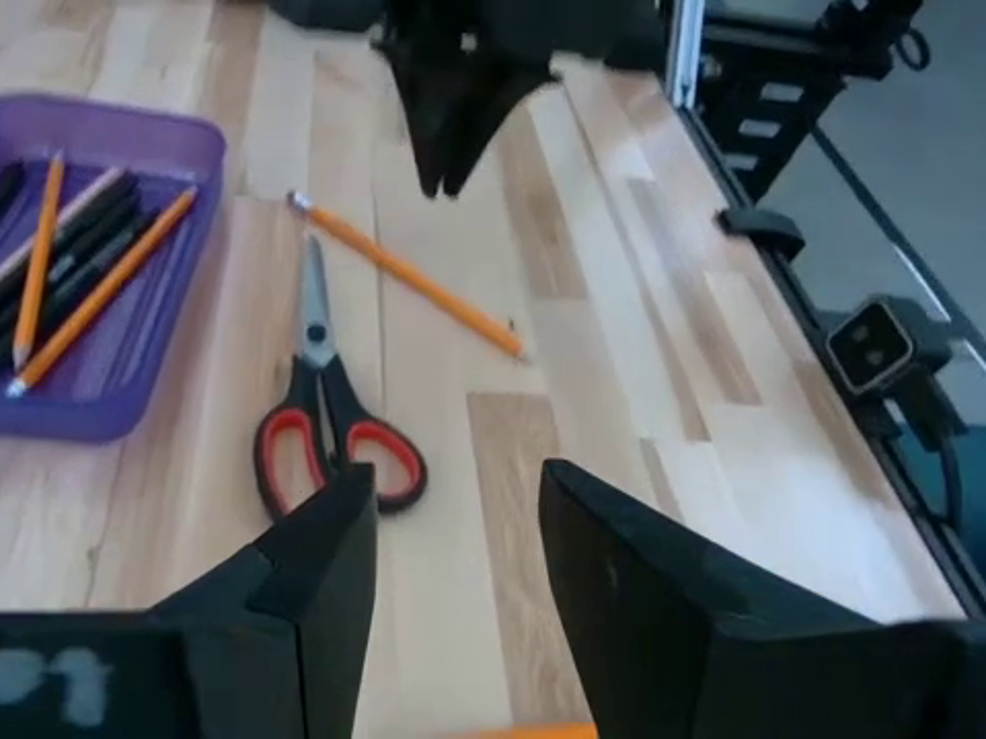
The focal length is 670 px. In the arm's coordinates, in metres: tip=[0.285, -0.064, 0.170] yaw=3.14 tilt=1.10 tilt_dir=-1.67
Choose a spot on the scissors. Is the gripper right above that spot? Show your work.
Scissors: at (325, 397)
Where the gripper would land: below the image
Gap right in the image ≈ -0.021 m
Gap up in the image ≈ 0.155 m
Image right, in the arm's axes = (cos(yaw), sin(yaw)) = (cos(3.14), sin(3.14)) = (-1.000, 0.002)
Image up, in the arm's axes = (-sin(yaw), cos(yaw)) = (-0.002, -1.000)
Move = gap right · image right + gap up · image up = -0.021 · (-1.000, 0.002) + 0.155 · (-0.002, -1.000) = (0.021, -0.155) m
Target = tip + move = (0.285, -0.064) + (0.021, -0.155) = (0.306, -0.219) m
Length of the move = √(0.021² + (-0.155)²) = 0.156 m
Lined up (within 0.02 m)? 0.156 ≥ 0.02, so no
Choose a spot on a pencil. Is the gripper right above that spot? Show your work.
Pencil: at (405, 276)
Where the gripper would land: below the image
Gap right in the image ≈ 0.018 m
Gap up in the image ≈ 0.250 m
Image right, in the arm's axes = (cos(yaw), sin(yaw)) = (cos(3.14), sin(3.14)) = (-1.000, 0.002)
Image up, in the arm's axes = (-sin(yaw), cos(yaw)) = (-0.002, -1.000)
Move = gap right · image right + gap up · image up = 0.018 · (-1.000, 0.002) + 0.250 · (-0.002, -1.000) = (-0.018, -0.250) m
Target = tip + move = (0.285, -0.064) + (-0.018, -0.250) = (0.267, -0.314) m
Length of the move = √((-0.018)² + (-0.250)²) = 0.251 m
Lined up (within 0.02 m)? 0.251 ≥ 0.02, so no
